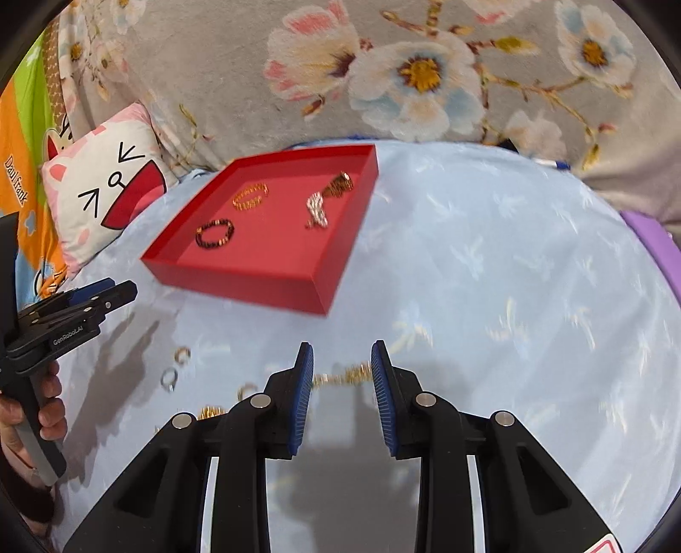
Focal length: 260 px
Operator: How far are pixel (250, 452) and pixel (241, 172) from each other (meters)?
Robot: 0.444 m
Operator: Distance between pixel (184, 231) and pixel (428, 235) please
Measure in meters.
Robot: 0.314 m
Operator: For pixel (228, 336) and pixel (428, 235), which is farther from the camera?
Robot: pixel (428, 235)
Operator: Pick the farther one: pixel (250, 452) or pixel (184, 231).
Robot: pixel (184, 231)
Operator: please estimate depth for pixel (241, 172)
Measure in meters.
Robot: 0.400 m
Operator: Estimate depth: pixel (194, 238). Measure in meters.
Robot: 0.332 m
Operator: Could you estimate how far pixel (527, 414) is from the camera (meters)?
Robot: 0.130 m
